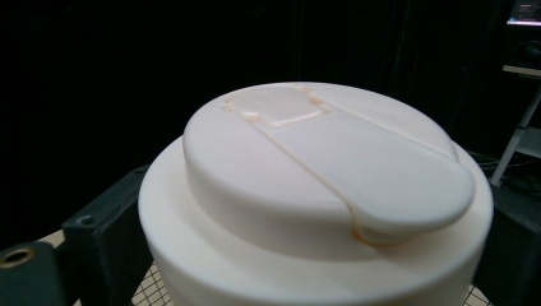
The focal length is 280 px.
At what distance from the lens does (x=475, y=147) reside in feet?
5.910

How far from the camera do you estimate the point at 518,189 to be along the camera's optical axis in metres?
1.573

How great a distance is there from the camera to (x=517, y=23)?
122.5 centimetres

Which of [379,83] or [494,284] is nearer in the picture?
[494,284]

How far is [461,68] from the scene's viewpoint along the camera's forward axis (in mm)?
1249

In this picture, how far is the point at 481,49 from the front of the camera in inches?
45.87

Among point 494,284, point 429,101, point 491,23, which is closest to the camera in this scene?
point 494,284

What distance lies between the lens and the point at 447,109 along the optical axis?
136.5cm

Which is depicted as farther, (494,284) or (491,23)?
(491,23)

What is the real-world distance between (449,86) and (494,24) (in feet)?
0.946

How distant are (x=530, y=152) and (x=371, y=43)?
979 mm

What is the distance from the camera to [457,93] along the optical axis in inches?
50.59

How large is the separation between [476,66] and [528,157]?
87.2cm

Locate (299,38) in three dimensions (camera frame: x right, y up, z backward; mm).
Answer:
(154, 593, -1423)

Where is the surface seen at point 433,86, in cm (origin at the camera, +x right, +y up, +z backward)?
(86.6, 35.9, -145.5)

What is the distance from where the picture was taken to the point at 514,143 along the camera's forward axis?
1427 mm

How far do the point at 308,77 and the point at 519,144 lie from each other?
1.169 m

